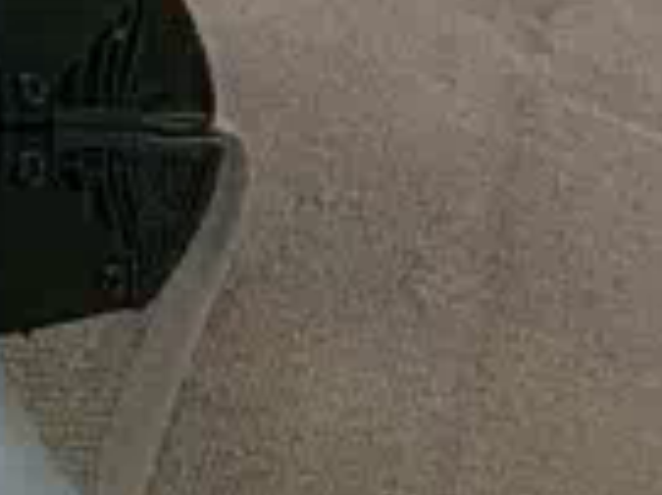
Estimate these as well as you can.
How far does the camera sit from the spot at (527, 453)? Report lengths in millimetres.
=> approximately 268 millimeters
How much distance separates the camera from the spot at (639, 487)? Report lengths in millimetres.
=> approximately 276 millimeters
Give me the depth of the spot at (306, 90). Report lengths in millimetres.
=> approximately 280 millimeters
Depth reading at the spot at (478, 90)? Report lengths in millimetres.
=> approximately 301 millimeters
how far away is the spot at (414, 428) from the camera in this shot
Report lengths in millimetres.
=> approximately 260 millimeters
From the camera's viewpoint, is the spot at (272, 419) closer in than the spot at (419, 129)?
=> yes
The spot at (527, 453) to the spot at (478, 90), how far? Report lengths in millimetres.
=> approximately 102 millimeters
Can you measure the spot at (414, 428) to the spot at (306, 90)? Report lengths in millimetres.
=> approximately 90 millimeters
